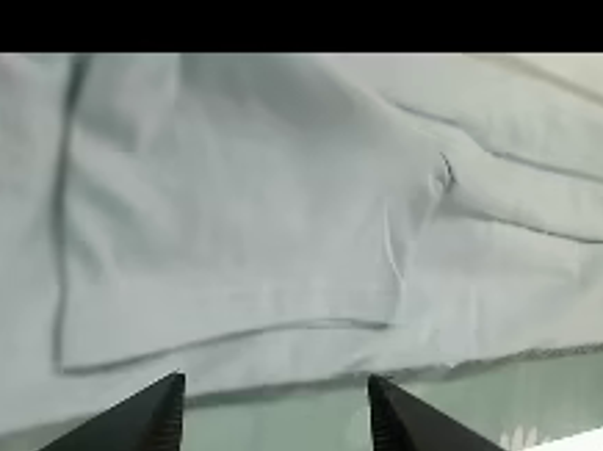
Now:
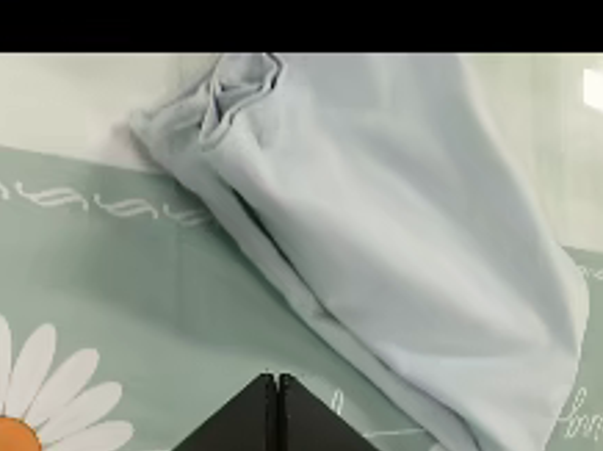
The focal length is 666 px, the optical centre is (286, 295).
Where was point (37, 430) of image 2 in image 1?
out of view
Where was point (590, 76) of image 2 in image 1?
out of view
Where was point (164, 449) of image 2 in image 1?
out of view
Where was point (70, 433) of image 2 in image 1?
out of view
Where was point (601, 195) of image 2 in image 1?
out of view
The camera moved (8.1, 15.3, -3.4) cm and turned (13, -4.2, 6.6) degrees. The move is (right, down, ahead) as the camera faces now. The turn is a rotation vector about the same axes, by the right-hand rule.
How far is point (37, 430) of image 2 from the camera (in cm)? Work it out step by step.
Match in image 1: out of view, so can't triangulate
Estimated depth ≈ 28.2 cm
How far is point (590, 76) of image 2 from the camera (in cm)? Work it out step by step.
Match in image 1: out of view, so can't triangulate
Estimated depth ≈ 58.8 cm
